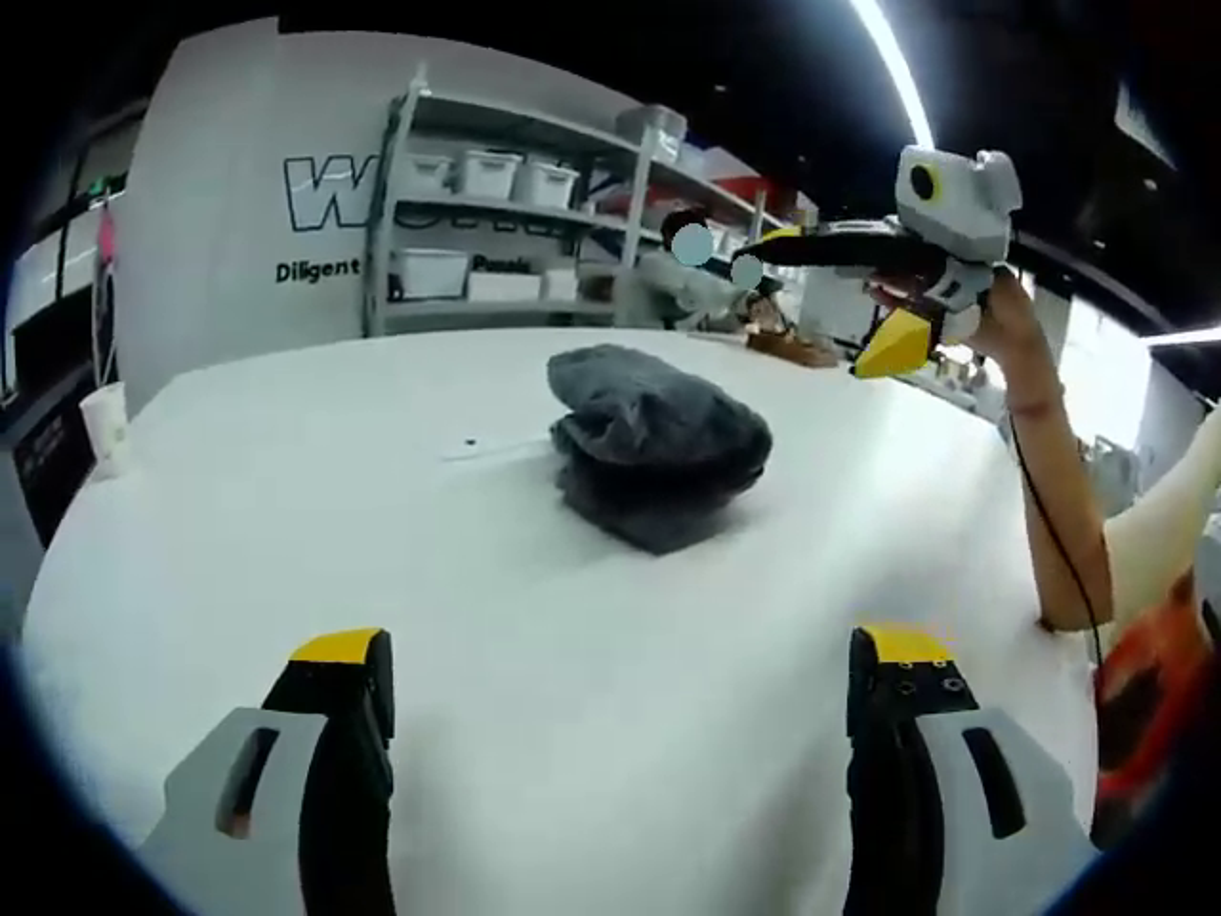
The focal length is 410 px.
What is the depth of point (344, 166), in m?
1.45
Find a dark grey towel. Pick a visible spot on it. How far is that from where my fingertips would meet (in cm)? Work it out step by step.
Where the fingertips would meet: at (610, 614), depth ≈ 12.4 cm
Dark grey towel: at (659, 447), depth ≈ 23.9 cm
Ahead = object depth − fingertip depth = 23.9 − 12.4 = 11.5 cm
Right of the fingertips ≈ 2.7 cm
Down from the fingertips ≈ -5.7 cm
Straight-line distance = √(ahead² + right² + down²) = √(11.5² + 2.7² + (-5.7)²) = 13.1 cm
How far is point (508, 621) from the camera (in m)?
0.18
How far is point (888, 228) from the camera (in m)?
0.21
